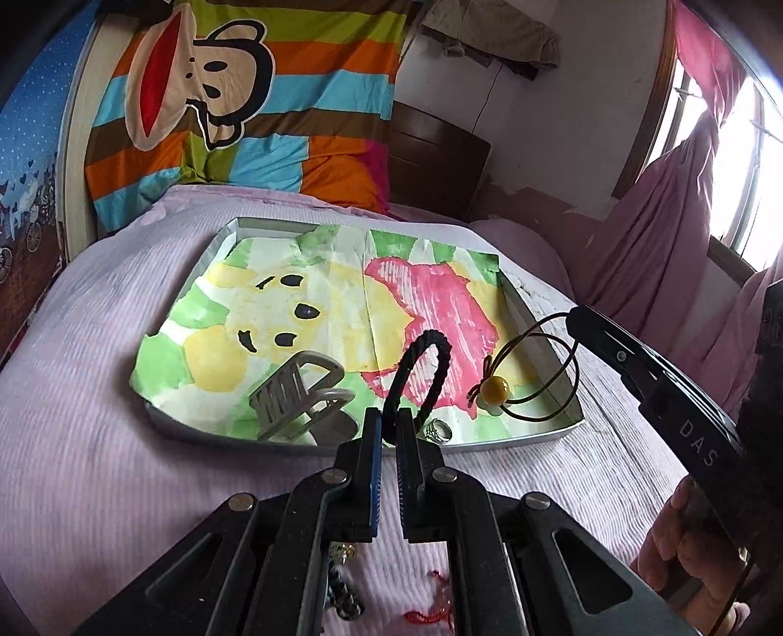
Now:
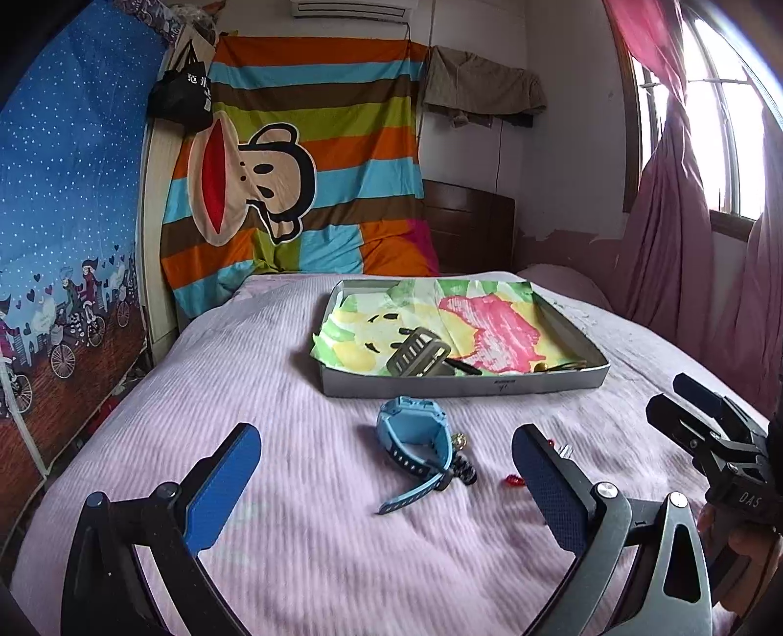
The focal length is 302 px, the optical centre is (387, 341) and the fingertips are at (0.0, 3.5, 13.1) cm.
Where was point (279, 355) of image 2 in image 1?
[103, 368]
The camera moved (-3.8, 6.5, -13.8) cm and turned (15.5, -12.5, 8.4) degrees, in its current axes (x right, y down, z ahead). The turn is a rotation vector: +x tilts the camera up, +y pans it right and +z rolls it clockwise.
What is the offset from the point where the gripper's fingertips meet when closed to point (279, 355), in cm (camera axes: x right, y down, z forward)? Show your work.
Same point in image 1: (103, 368)
Lens distortion: too large to triangulate
Depth ≈ 28.9 cm
Right of the camera ≈ -10.8 cm
Down from the camera ≈ 1.5 cm
From the fingertips = (right, down, depth) - fingertips = (-10.8, 1.5, 28.9) - (0.0, 3.5, 13.1) = (-10.8, -2.0, 15.8) cm
Is that point where the fingertips would close? no
